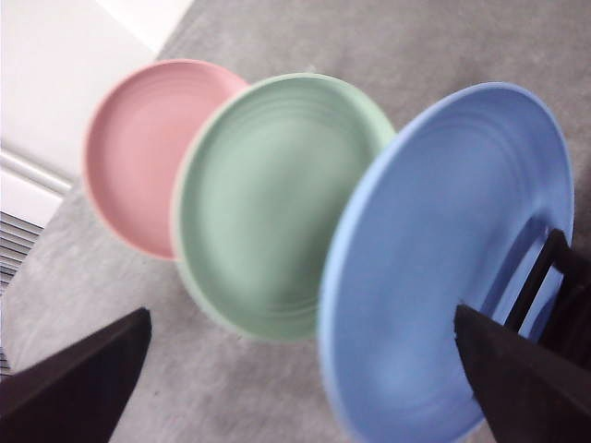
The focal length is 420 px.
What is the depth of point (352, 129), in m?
0.332
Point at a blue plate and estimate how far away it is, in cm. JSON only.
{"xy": [452, 259], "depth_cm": 23.8}
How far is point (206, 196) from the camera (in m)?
0.287
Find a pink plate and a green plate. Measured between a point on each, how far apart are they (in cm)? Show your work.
Pink plate: pixel (148, 151), depth ≈ 42.0 cm
Green plate: pixel (277, 202), depth ≈ 31.8 cm
Gap across the image ≈ 14.7 cm
Depth gap = 42.0 - 31.8 = 10.2 cm
Total distance = sqrt(gap across the image^2 + depth gap^2) = sqrt(14.7^2 + 10.2^2) = 17.9 cm
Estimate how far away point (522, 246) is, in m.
0.262
